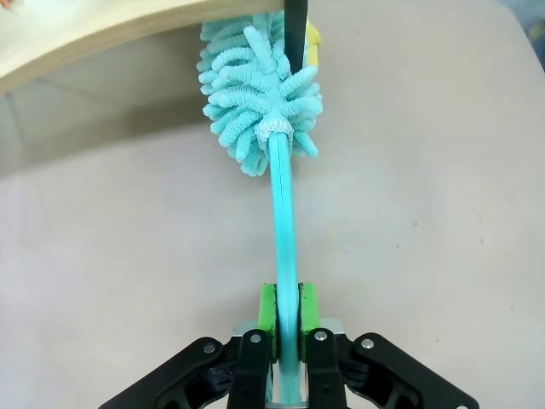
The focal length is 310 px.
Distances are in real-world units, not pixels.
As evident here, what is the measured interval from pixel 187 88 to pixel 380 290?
0.862ft

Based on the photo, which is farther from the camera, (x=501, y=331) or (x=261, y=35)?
(x=501, y=331)

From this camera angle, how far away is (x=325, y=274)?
0.26 metres

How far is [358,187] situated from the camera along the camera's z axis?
0.27 metres

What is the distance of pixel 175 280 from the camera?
25.7 cm

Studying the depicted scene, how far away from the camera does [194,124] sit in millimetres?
275

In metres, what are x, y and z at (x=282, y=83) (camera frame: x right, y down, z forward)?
(0.006, -0.063, 0.142)

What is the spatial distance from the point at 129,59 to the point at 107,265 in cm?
22.2

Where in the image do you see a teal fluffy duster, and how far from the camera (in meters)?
(280, 196), 0.136 meters

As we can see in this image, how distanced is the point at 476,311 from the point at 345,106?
0.794 feet

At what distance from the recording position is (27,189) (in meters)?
0.27

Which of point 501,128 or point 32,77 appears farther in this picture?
point 501,128

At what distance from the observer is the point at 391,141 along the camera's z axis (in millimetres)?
270

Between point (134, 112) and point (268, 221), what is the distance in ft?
0.57

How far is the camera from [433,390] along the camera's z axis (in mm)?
71

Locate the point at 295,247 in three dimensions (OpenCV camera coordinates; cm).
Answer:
(1.1, 1.6, 13.2)

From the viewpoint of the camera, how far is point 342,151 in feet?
0.89

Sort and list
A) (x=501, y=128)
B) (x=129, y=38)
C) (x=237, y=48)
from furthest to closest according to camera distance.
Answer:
(x=501, y=128) → (x=237, y=48) → (x=129, y=38)
